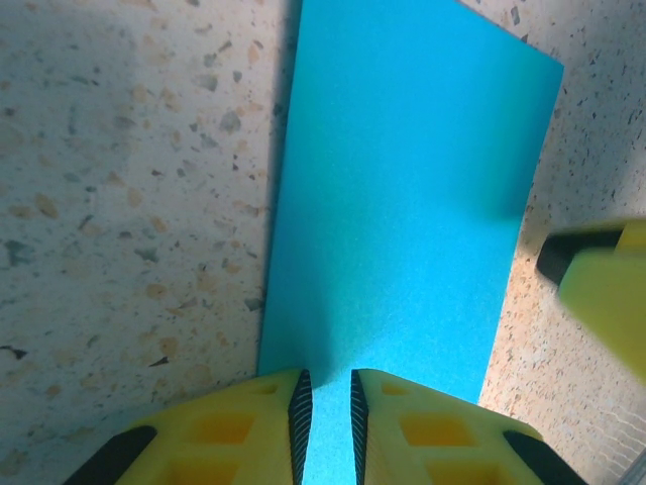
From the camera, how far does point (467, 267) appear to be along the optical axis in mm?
120

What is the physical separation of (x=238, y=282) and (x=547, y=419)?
206 mm

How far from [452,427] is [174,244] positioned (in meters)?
0.057

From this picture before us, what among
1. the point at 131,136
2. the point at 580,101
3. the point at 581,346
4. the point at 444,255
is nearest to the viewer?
the point at 131,136

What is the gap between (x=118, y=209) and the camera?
60 millimetres

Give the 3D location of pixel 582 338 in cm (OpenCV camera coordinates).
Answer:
(13.6, 5.1, 20.3)

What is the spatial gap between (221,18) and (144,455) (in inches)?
2.60

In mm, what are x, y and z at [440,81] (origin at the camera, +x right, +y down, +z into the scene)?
(28, -38, 92)

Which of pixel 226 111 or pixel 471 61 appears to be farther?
pixel 471 61

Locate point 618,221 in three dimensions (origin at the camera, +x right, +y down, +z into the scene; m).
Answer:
(0.099, -0.007, 0.131)

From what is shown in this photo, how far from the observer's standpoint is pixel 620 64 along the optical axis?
0.143 m

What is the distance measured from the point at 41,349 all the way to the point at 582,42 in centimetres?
16.3

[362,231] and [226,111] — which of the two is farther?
[362,231]

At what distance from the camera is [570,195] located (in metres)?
0.149

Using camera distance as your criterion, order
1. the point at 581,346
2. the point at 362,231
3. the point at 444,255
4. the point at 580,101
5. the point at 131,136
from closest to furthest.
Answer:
1. the point at 131,136
2. the point at 362,231
3. the point at 444,255
4. the point at 580,101
5. the point at 581,346

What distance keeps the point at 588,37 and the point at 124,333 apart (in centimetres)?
15.6

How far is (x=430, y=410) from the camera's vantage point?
0.223ft

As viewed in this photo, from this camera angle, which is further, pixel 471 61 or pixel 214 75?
pixel 471 61

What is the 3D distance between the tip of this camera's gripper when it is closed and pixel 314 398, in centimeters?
0.7

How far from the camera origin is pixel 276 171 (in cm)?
7.4

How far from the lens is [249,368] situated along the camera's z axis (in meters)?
0.083

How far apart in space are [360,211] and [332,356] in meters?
0.036

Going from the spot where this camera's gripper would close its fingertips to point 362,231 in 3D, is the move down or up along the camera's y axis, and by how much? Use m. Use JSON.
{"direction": "up", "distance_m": 0.037}

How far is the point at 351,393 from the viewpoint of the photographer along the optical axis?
100 millimetres

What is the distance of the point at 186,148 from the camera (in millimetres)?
64

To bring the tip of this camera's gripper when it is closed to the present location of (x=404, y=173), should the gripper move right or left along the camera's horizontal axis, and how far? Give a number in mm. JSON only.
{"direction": "right", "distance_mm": 18}

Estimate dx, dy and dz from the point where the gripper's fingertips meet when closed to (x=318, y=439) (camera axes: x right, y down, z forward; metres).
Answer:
(-0.002, 0.017, 0.009)
